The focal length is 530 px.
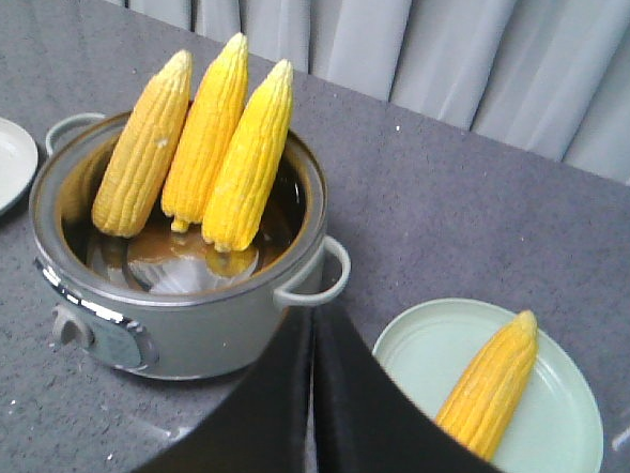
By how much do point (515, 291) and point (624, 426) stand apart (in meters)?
0.154

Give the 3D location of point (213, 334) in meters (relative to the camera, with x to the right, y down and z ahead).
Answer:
(-0.075, 0.073, 0.396)

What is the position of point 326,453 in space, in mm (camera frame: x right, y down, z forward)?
(2, 34, 84)

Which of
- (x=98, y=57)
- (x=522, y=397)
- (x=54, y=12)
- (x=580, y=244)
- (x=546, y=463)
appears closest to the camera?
(x=546, y=463)

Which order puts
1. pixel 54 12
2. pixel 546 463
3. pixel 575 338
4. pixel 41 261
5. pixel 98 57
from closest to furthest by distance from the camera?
pixel 41 261 < pixel 546 463 < pixel 575 338 < pixel 98 57 < pixel 54 12

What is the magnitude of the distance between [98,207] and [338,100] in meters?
0.407

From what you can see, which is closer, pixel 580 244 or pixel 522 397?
pixel 522 397

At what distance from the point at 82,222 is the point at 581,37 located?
1.866ft

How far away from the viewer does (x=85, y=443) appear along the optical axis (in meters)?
0.432

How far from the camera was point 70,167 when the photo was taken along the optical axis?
45.0cm

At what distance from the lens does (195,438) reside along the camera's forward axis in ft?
0.226

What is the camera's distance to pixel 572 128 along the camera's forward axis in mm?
681

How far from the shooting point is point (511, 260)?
1.958 feet

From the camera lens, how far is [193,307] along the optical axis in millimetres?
369

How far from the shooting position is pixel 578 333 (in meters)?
0.543

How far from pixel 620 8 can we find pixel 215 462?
0.652 metres

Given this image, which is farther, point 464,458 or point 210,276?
point 210,276

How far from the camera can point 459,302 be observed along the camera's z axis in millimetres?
520

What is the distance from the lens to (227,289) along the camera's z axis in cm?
38.1

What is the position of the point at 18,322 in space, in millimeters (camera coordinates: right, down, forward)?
(-271, 79, 493)

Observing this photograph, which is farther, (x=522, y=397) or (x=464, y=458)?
(x=522, y=397)

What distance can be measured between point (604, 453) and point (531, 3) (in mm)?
472

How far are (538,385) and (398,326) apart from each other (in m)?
0.135
